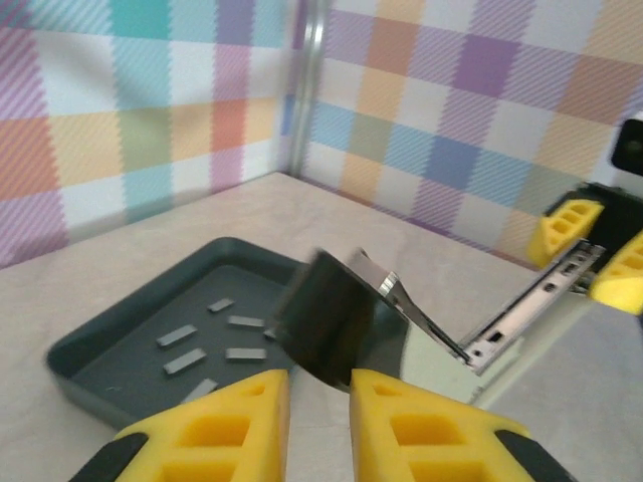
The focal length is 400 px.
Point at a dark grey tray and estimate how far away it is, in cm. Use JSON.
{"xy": [105, 366], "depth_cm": 36.1}
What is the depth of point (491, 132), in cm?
70.3
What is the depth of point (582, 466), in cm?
36.0
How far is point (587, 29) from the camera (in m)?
0.588
